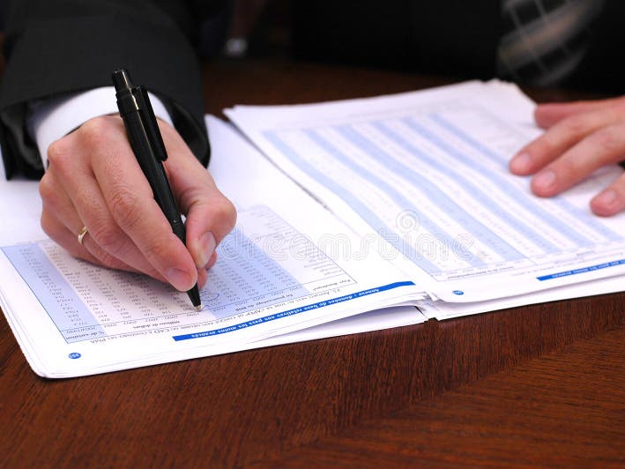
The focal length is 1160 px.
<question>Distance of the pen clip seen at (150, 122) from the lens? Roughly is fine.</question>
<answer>The pen clip seen at (150, 122) sits about 61 centimeters away.</answer>
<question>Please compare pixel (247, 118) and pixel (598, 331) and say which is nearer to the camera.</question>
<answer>Looks like pixel (598, 331).</answer>
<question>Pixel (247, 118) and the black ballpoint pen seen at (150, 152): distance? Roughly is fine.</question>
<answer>Roughly 25 centimeters in a straight line.</answer>
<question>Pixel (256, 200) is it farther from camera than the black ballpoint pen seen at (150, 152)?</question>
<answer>yes</answer>
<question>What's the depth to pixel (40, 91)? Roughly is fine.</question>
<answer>Approximately 73 centimeters.</answer>
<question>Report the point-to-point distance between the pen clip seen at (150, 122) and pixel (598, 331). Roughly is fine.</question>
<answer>Estimated: 26 centimeters.</answer>
